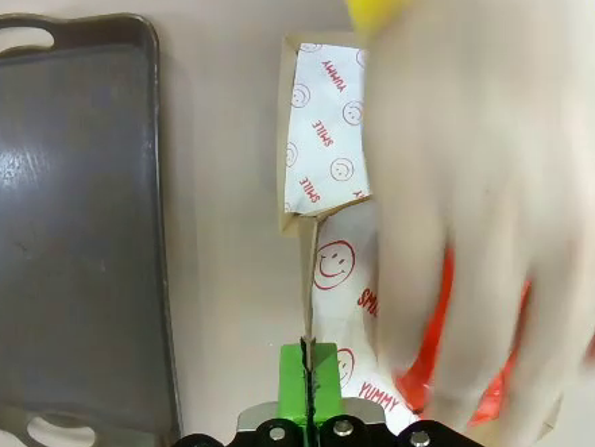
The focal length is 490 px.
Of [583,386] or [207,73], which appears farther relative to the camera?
[583,386]

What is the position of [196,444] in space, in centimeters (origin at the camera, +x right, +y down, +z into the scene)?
(-2.3, 5.1, 10.3)

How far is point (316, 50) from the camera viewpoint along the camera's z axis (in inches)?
13.59

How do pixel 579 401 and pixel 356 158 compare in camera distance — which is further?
pixel 579 401

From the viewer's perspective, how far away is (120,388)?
1.376 ft

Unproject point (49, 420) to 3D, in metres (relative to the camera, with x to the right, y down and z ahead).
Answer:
(-0.260, 0.206, 0.437)

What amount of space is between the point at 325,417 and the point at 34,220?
1.211 feet

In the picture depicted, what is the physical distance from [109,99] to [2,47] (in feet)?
0.405

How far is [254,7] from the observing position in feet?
1.128

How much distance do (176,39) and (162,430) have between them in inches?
13.76

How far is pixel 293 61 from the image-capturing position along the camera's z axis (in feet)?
1.150

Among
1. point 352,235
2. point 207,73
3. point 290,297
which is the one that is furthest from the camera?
point 290,297

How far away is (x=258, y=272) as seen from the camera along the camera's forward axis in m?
0.389

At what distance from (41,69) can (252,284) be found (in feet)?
0.841

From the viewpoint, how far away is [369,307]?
6.12 inches

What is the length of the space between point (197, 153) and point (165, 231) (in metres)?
0.070

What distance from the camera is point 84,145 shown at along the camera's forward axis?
0.371 m

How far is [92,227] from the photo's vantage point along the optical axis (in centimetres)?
38.6

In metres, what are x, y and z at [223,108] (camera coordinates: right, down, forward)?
(-0.057, -0.087, 0.362)

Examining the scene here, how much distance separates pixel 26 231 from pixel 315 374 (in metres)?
0.363

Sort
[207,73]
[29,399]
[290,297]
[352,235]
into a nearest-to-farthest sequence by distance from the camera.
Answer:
[352,235]
[207,73]
[290,297]
[29,399]

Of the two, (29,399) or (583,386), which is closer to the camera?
(583,386)

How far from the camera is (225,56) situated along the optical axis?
353 mm
